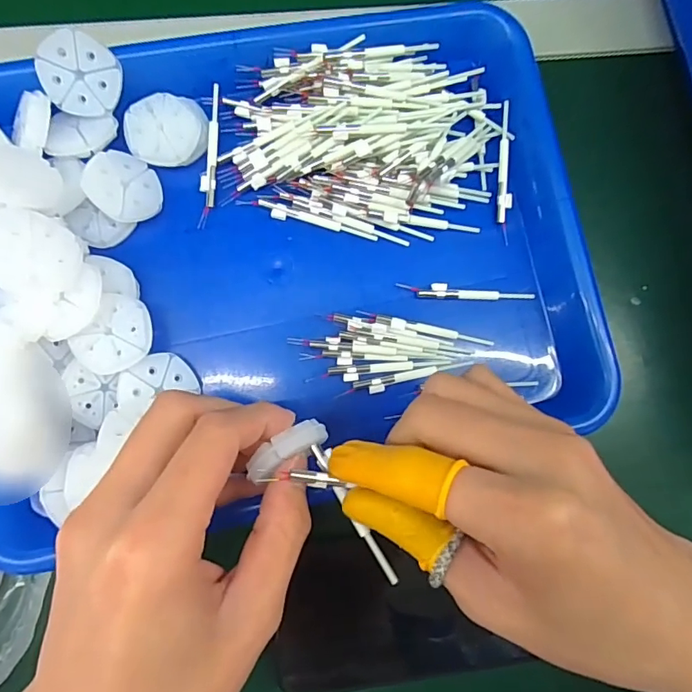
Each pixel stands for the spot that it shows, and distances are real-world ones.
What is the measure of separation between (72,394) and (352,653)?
307mm

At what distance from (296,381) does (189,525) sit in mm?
120

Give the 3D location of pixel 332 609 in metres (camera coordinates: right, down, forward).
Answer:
(-0.011, 0.218, 0.403)

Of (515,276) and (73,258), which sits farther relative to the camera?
(515,276)

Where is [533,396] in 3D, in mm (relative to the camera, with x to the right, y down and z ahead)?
(108, 29, 281)

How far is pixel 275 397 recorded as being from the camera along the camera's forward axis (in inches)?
10.47

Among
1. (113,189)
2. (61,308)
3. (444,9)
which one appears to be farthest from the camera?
(444,9)

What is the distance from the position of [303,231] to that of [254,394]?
0.313 ft

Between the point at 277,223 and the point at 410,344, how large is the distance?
10.1cm

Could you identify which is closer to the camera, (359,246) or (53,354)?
(53,354)

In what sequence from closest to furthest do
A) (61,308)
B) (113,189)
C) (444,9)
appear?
(61,308)
(113,189)
(444,9)

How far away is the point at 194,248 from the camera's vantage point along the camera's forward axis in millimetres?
271

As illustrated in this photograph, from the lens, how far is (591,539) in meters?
0.15

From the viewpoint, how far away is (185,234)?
0.27 metres

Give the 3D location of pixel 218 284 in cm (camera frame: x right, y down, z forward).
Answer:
(-7.1, -3.4, 27.2)

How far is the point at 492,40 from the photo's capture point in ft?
0.92

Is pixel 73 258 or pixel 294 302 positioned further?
pixel 294 302

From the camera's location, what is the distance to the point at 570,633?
16.0 centimetres

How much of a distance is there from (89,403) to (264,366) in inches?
3.45

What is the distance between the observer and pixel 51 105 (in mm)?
244

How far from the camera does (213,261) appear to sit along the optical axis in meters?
0.27

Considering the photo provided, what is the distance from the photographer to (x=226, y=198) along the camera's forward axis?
0.27 meters

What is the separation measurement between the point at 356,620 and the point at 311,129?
1.217 feet
